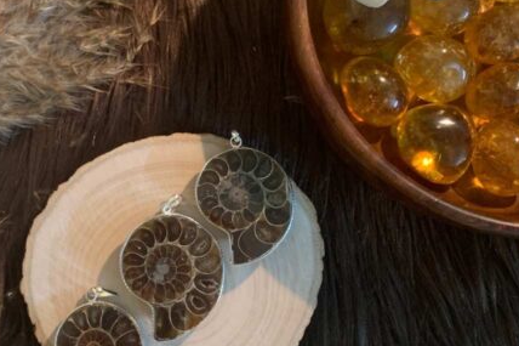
1. What gripper opening do I need for the ammonite pendant at pixel 174,271, in metres?
0.03
2. How much distance separates the camera from the tumbled citrine stone at pixel 507,32, in metres?
0.38
3. Any idea how far the ammonite pendant at pixel 174,271 is from the wooden slice coaster at pixel 244,299, in metres?
0.03
